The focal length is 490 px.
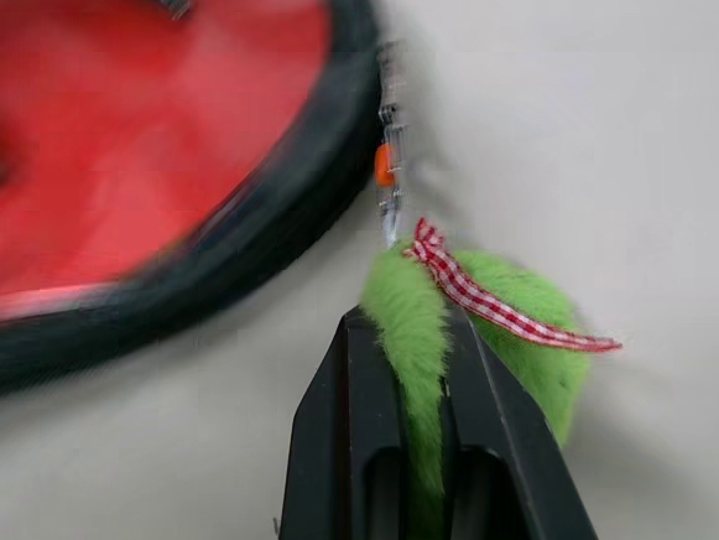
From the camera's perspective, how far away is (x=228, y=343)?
0.12m

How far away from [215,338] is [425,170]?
0.07m

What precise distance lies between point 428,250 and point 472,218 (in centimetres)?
4.5

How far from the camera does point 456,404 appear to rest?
2.46 inches

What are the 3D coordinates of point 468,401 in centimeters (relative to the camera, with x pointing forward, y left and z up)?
(6.3, -1.4, -1.7)

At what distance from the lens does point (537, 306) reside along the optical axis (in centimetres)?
9.8

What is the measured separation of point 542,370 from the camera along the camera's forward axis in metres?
0.09

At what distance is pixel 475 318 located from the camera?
0.308ft

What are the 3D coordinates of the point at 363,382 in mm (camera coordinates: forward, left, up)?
(66, -1, -15)

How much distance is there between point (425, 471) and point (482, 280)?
0.05m

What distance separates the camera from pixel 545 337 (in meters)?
0.09

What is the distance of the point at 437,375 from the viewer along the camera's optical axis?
0.217 ft

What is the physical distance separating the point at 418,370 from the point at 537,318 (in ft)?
0.13

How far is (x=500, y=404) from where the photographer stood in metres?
0.06

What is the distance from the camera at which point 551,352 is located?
9.4 cm

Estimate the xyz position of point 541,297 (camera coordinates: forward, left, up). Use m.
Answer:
(0.100, -0.037, -0.006)
